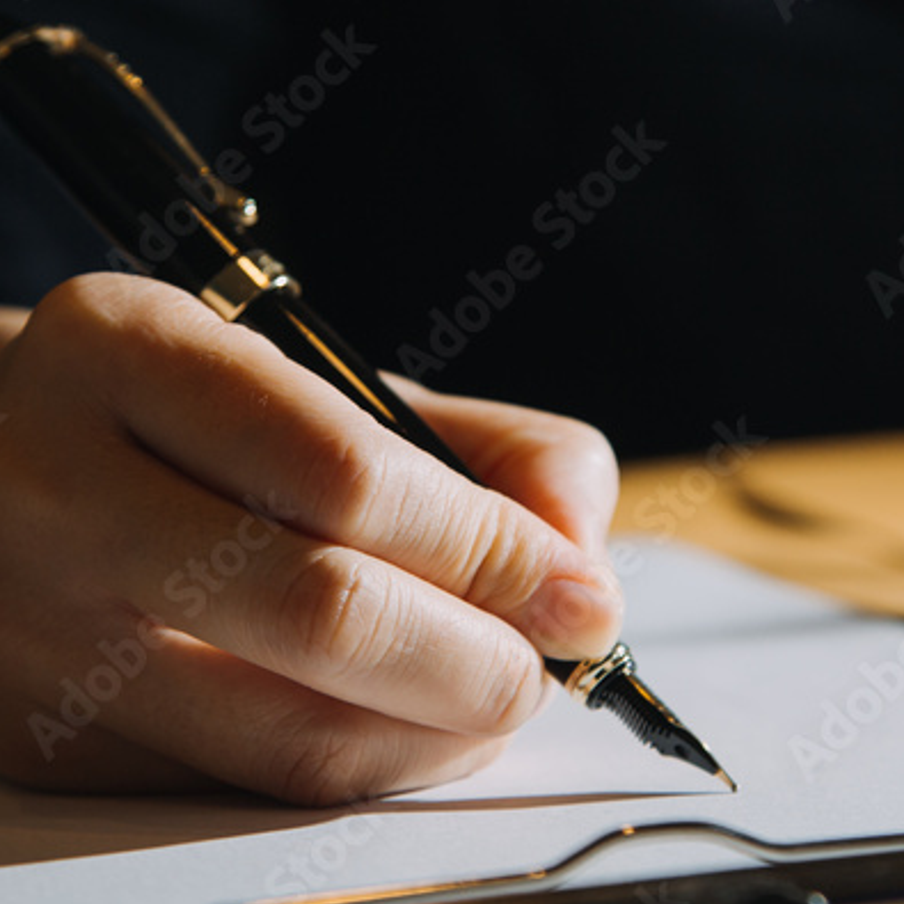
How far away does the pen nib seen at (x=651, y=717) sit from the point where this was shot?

36.1 cm or so.

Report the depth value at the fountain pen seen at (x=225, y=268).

Somewhere near 38.1 cm.

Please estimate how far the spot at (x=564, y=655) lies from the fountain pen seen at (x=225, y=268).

7.6 cm or so.

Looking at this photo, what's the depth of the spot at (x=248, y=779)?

It's about 35.5 cm away.

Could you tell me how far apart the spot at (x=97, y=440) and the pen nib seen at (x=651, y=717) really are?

It's about 8.5 cm.

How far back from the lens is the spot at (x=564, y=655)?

36.0 cm or so.

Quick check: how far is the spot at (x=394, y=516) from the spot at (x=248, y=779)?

Close to 4.2 cm.

